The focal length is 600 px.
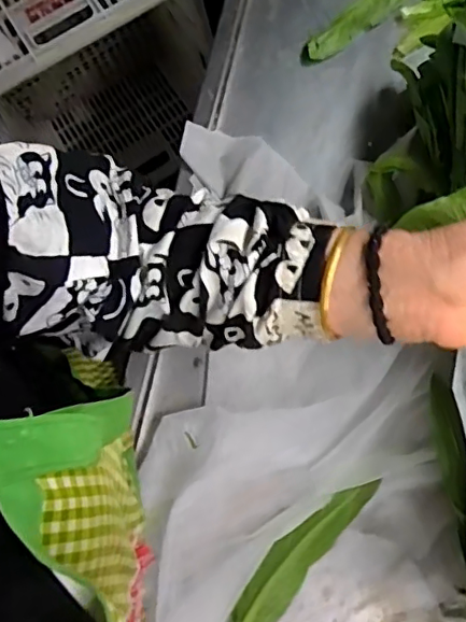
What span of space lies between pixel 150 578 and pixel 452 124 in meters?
0.44

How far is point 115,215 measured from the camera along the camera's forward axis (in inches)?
14.33

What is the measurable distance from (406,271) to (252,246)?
85 millimetres

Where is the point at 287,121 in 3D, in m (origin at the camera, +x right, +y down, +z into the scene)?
(0.058, -0.200, 0.604)

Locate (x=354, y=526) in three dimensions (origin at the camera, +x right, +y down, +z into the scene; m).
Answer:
(0.104, 0.177, 0.534)

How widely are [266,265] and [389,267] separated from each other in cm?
6.9

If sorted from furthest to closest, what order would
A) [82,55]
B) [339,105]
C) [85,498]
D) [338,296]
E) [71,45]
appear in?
[82,55], [71,45], [339,105], [338,296], [85,498]

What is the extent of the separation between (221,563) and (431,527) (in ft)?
0.58

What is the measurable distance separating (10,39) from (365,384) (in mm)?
764

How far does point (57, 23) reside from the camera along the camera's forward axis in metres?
0.88

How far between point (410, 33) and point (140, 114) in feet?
3.18

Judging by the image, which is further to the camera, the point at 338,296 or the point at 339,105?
the point at 339,105

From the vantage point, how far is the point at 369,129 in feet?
1.91

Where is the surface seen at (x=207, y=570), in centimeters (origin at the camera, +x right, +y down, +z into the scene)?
(-1.9, 20.5, 52.6)

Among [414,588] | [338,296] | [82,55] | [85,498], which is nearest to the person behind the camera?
[85,498]

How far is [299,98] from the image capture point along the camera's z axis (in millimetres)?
605

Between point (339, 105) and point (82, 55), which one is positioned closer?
point (339, 105)

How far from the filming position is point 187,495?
0.50 meters

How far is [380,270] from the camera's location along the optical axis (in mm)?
305

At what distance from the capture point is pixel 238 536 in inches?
20.88

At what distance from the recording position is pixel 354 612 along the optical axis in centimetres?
53.0

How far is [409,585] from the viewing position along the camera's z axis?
1.710 feet
